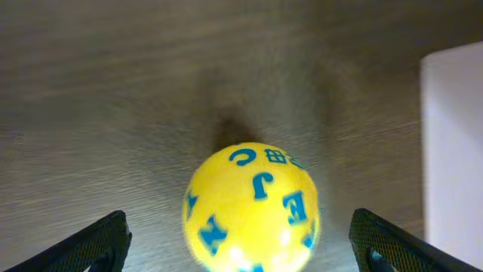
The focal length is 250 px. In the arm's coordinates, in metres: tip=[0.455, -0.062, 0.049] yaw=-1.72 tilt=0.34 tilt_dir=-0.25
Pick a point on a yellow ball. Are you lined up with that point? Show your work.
Yellow ball: at (252, 218)
Spot straight below the gripper: (239, 223)
Gap right in the image ≈ 0.004 m
Gap up in the image ≈ 0.004 m
Image right, in the arm's axes = (cos(yaw), sin(yaw)) = (cos(-1.72), sin(-1.72)) = (-0.149, -0.989)
Image up, in the arm's axes = (-sin(yaw), cos(yaw)) = (0.989, -0.149)
Move = gap right × image right + gap up × image up = 0.004 × (-0.149, -0.989) + 0.004 × (0.989, -0.149) = (0.003, -0.005) m
New position = tip + move = (0.455, -0.062) + (0.003, -0.005) = (0.458, -0.067) m
Length of the move = √(0.003² + (-0.005)²) = 0.006 m
Lined up (within 0.02 m)? 0.006 < 0.02, so yes
